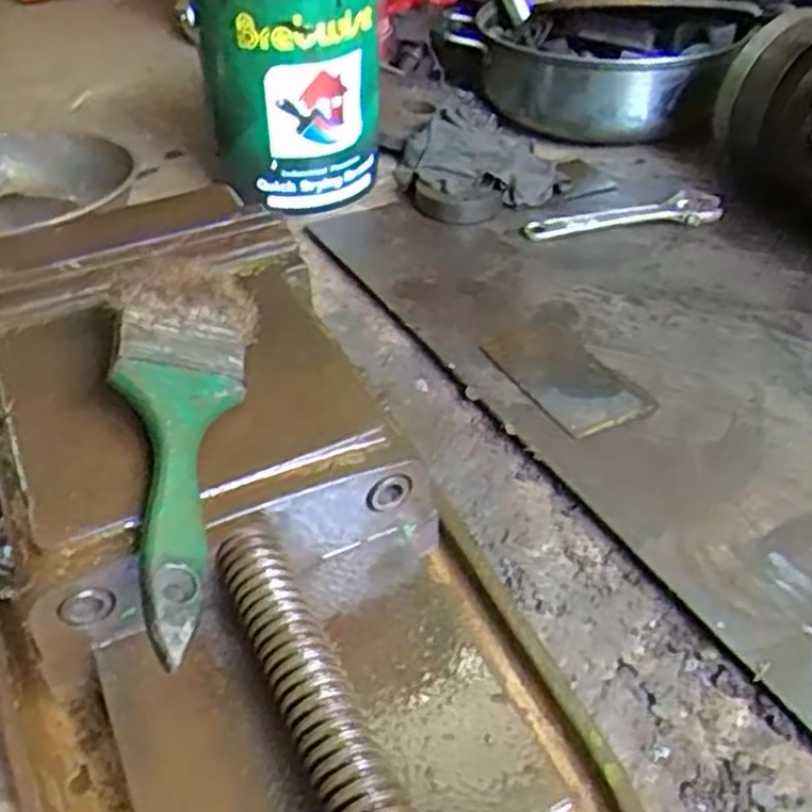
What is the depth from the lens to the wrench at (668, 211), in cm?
77.6
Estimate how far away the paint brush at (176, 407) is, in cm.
37.5
